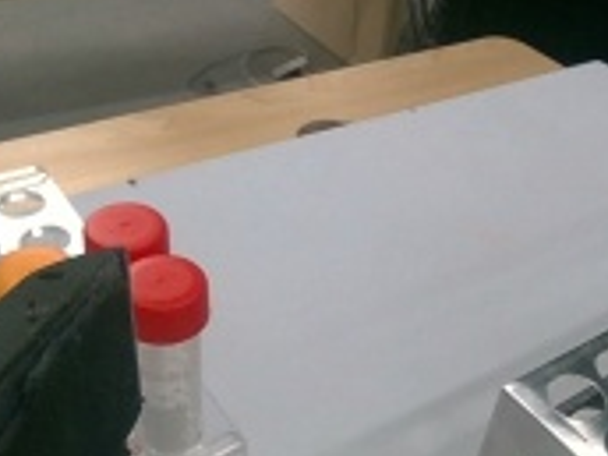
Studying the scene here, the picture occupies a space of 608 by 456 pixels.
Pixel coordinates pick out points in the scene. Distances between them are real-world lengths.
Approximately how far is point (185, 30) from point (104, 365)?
7.478 feet

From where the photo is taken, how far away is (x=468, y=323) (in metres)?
0.359

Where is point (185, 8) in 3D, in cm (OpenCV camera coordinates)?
(-35.2, -65.8, 239.4)

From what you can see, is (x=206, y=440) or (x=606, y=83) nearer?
(x=206, y=440)

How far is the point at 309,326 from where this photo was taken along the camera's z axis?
1.147 ft

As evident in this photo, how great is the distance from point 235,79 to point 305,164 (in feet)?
5.345

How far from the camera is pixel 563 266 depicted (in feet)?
1.306

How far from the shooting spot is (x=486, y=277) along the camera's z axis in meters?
0.387

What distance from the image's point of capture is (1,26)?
86.60 inches

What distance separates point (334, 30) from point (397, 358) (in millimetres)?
1879

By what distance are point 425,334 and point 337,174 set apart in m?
0.133

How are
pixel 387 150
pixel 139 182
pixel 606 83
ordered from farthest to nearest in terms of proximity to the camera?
1. pixel 606 83
2. pixel 387 150
3. pixel 139 182

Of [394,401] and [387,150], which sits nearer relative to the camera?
[394,401]

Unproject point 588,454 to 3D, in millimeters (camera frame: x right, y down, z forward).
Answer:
(82, 65, 211)

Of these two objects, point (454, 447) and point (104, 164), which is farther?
point (104, 164)

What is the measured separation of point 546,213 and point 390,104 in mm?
175

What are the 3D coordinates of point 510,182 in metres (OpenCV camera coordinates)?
(0.126, -0.028, 0.462)

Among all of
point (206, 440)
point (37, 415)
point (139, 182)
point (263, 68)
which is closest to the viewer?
point (37, 415)

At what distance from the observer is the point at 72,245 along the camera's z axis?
10.78 inches

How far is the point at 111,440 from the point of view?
0.087m

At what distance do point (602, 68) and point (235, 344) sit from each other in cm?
41.9

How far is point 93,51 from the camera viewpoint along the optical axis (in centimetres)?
212.6

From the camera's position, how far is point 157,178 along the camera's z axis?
43.5cm
